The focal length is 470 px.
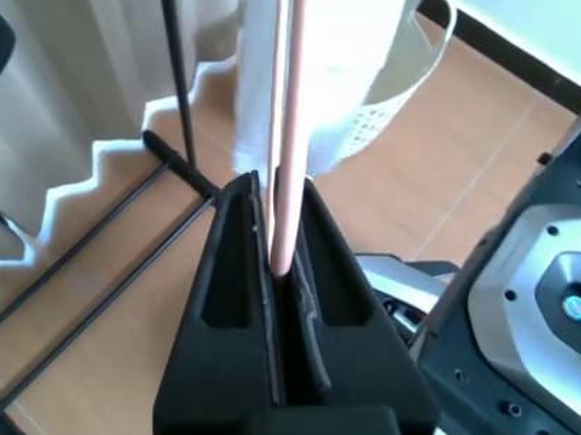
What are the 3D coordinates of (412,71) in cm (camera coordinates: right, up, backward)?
(32.2, 39.6, -129.4)

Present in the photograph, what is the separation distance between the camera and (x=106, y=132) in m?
1.21

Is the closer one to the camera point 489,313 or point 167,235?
point 489,313

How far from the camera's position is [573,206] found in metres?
0.39

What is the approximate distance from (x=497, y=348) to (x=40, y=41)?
3.058 feet

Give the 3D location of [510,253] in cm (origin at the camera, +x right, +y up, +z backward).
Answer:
(16.1, -2.7, -36.6)

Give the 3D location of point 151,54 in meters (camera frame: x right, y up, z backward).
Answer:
(-0.354, 0.414, -1.130)

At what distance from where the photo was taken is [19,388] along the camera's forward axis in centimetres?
104.9

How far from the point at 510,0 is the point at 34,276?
5.301 ft

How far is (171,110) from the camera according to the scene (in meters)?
1.38

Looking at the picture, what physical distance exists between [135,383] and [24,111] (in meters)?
0.69

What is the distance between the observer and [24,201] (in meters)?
1.04

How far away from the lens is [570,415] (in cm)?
32.1

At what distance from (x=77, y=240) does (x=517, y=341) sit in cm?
113.8

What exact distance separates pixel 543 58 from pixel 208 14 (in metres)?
1.09

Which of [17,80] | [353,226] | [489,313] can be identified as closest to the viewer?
[489,313]

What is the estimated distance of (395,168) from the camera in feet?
4.78

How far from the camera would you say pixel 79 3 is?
2.592 feet

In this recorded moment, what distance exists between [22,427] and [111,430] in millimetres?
215

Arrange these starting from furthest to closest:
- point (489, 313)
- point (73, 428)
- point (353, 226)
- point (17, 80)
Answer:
point (353, 226) > point (73, 428) > point (17, 80) > point (489, 313)

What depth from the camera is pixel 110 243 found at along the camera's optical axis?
1216mm

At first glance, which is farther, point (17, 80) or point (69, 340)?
point (69, 340)

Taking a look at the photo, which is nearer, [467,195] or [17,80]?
[17,80]
